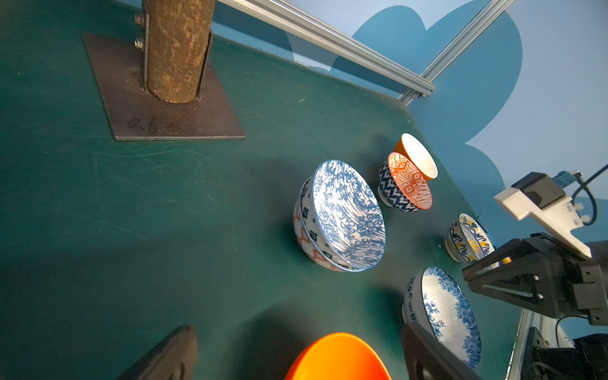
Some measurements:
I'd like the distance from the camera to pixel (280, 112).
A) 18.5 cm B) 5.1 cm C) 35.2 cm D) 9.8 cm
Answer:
C
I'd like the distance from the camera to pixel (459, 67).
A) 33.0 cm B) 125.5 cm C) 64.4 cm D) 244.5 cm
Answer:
C
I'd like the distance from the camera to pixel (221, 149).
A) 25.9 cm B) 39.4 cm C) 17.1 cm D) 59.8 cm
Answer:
A
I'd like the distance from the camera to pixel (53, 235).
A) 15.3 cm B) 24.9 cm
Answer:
A
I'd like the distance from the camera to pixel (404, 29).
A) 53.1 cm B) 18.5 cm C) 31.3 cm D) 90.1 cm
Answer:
A
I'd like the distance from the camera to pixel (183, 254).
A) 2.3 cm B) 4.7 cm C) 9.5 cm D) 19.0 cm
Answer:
D
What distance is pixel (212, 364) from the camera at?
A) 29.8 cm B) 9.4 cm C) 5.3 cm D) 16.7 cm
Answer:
D
